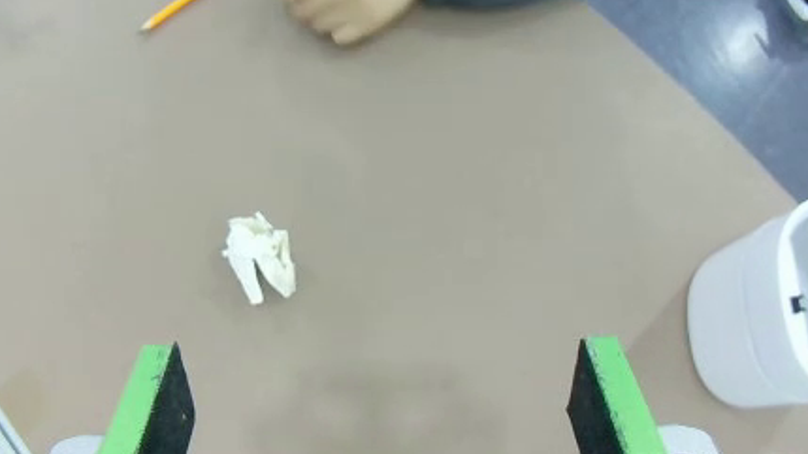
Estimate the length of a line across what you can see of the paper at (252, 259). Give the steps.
True size ≈ 4.3 cm
Opposite edges: (231, 265), (289, 251)
Size in the image = √((289 - 231)² + (265 - 251)²) = 60 px
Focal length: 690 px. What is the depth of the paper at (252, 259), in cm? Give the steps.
Distance = focal length × true size / size in the image = 690 × 4.3 / 60 = 49.5 cm
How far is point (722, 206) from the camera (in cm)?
52.6
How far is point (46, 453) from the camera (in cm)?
43.2
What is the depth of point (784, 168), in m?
1.538
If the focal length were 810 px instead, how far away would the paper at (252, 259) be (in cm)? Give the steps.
Distance = focal length × true size / size in the image = 810 × 4.3 / 60 = 58.0 cm
